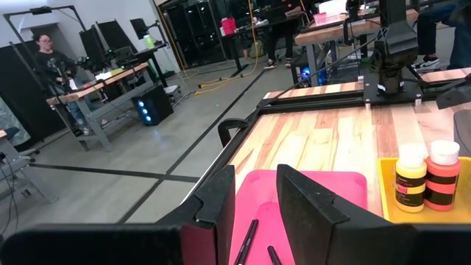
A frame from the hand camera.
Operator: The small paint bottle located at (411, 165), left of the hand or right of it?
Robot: right
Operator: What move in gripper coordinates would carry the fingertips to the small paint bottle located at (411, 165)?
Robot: right: 21.4 cm, down: 8.7 cm, forward: 17.7 cm
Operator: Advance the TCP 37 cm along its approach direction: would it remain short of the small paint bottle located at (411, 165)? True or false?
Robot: false
